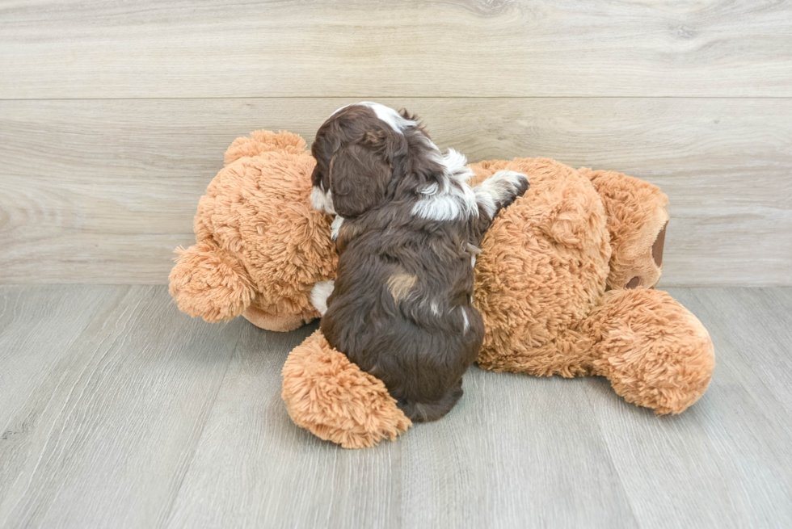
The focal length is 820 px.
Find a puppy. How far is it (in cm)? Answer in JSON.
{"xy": [403, 253], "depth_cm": 64.5}
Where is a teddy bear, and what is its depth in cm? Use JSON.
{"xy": [521, 284], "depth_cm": 70.5}
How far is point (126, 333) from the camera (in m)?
0.82
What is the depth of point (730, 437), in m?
0.68
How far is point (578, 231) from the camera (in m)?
0.70
